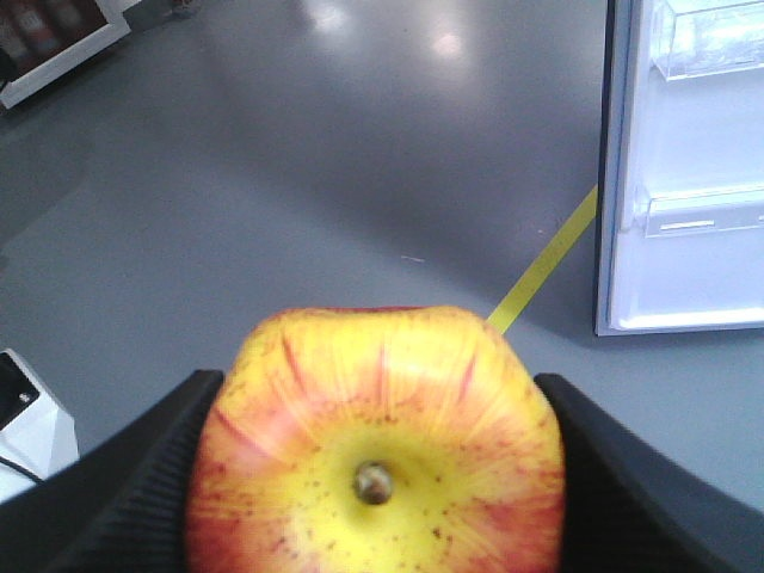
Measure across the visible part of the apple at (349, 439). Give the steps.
Actual size ≈ 5.8 cm
Edge pixels: (201, 439), (560, 439)
Size in the image = 560 - 201 = 359 px
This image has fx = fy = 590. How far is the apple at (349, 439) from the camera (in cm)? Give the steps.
Depth = focal length × actual size / size in the image = 590 × 5.8 / 359 = 9.5 cm
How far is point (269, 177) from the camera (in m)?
2.05
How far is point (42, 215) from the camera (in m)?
2.21
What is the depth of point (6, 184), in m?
2.44
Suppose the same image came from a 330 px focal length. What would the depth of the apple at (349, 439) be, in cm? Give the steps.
Depth = focal length × actual size / size in the image = 330 × 5.8 / 359 = 5.3 cm
